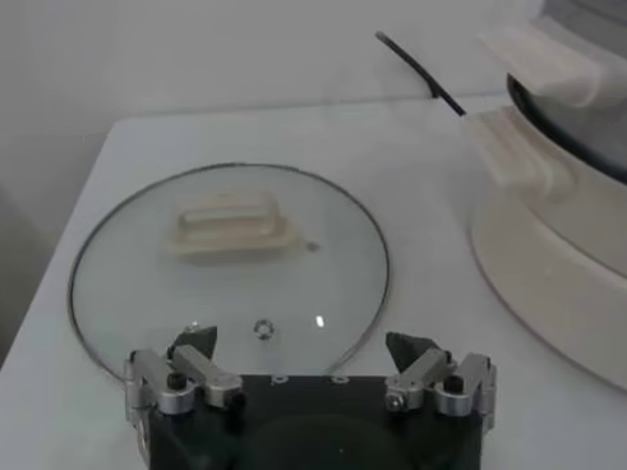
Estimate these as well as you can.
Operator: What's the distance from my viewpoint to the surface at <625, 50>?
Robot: 0.217 m.
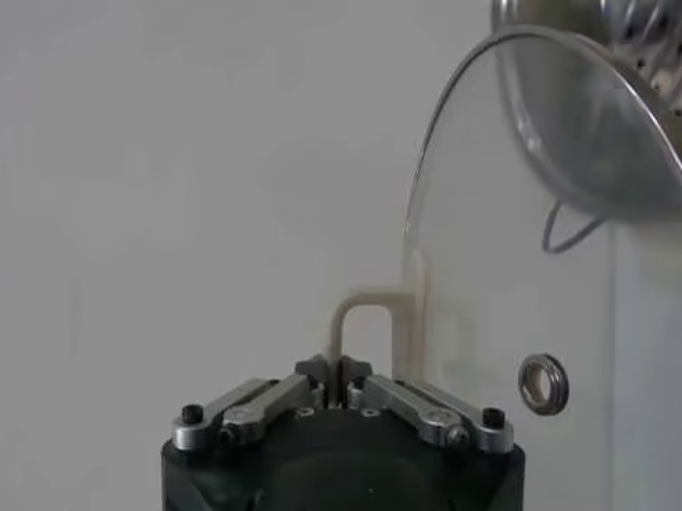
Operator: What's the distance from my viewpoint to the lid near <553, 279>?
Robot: 0.542 m.
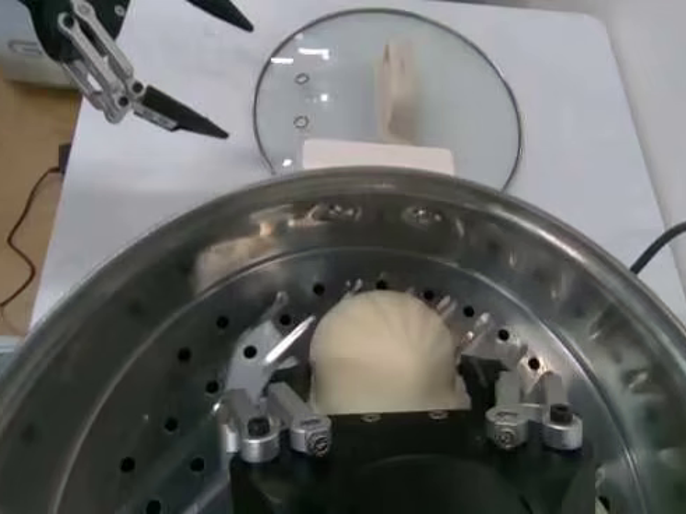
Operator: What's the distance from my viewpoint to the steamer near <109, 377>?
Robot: 0.212 m.
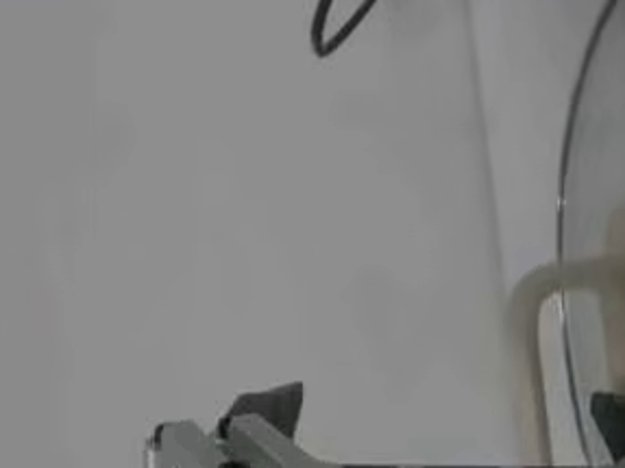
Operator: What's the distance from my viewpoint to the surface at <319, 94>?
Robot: 0.499 m.
